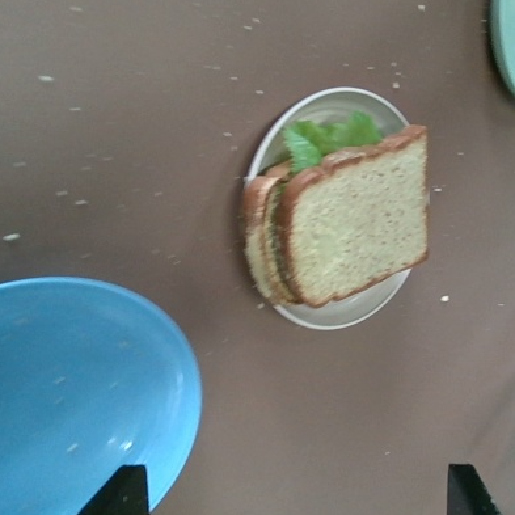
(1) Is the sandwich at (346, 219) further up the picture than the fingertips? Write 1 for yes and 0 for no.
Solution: 1.
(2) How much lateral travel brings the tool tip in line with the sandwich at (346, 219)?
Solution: From here, 0.021 m right.
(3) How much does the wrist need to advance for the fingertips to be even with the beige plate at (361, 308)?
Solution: The beige plate at (361, 308): 0.307 m.
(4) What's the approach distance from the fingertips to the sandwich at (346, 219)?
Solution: About 0.213 m, forward only.
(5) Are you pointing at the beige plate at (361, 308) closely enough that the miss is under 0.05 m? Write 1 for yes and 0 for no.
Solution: 1
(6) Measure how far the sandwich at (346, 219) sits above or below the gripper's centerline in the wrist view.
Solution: 0.090 m up relative to the gripper axis.
